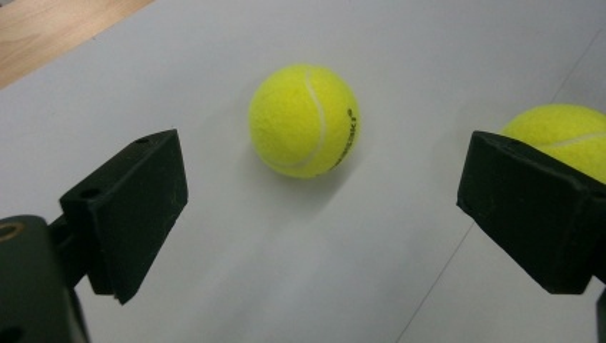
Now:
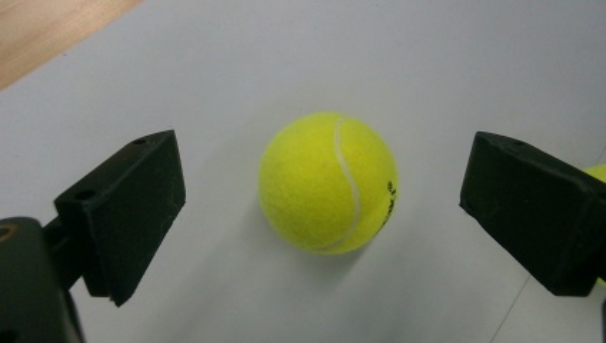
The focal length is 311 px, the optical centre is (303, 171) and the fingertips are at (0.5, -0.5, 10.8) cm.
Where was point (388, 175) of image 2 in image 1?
[349, 105]
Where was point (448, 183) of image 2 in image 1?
[409, 128]
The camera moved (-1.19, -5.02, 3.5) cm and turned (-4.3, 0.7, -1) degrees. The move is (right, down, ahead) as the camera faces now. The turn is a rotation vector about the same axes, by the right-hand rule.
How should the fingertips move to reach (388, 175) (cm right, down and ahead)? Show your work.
In image 1: (349, 105)
Lens distortion: small
With the camera's turn undone = (349, 105) rotated by (4.3, -0.7, 1) degrees = (347, 81)
Shift in y = 81 - 175 = -94 px
Pixels from centre = 81 - 171 = -90 px
Depth = (focal length * move down - pixels from centre * move ahead) / shift = (311 * (-5.02) - (-90) * 3.5) / (-94) = (-1561.22 - (-315)) / (-94) = -1246.22 / (-94) = 13.3 cm
Right of the camera = (x - centre x) * depth / focal length = (388 - 303) * 13.3 / 311 = 3.6 cm
Down from the camera = (y - centre y) * depth / focal length = (175 - 171) * 13.3 / 311 = 0.2 cm
Offset = (right, down, depth) - fingertips = (3.6, 0.2, 13.3) - (0.5, -0.5, 10.8) = (3.1, 0.7, 2.5) cm
Between the fingers? no
